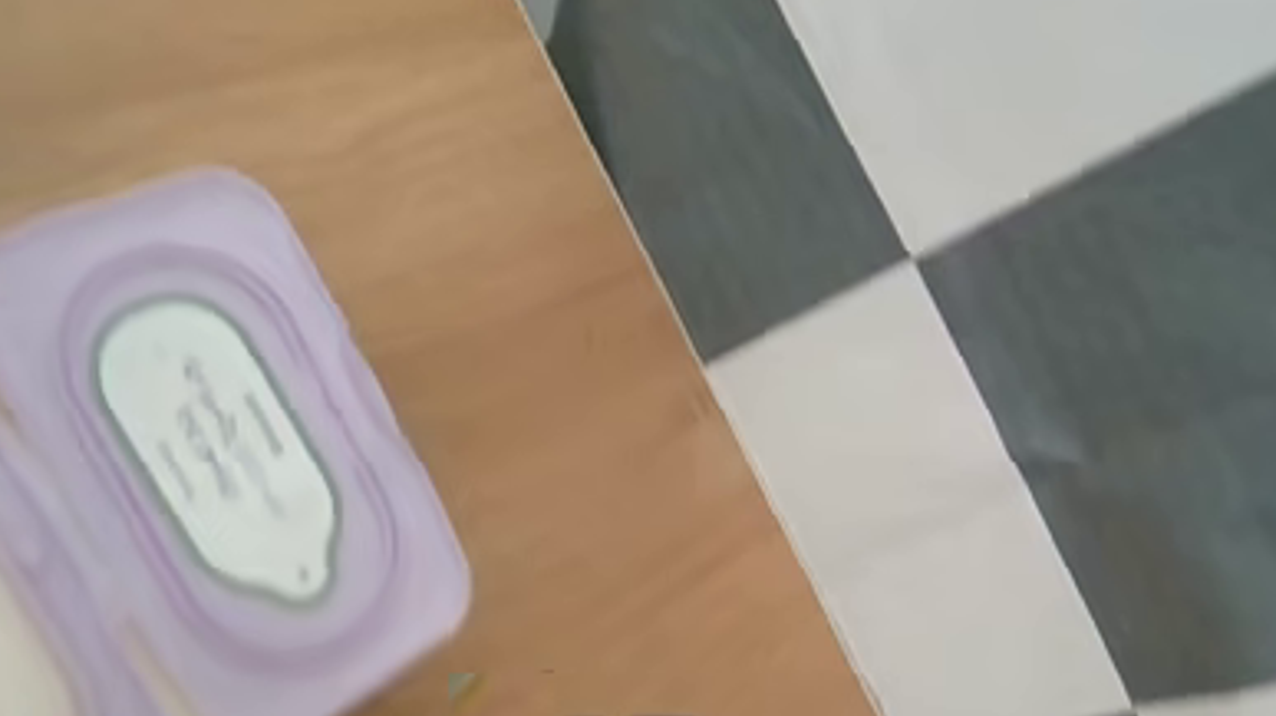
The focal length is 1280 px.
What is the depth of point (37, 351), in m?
0.230
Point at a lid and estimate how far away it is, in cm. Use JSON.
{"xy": [159, 328], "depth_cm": 24.7}
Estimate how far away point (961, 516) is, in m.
0.400
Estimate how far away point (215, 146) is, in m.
0.338
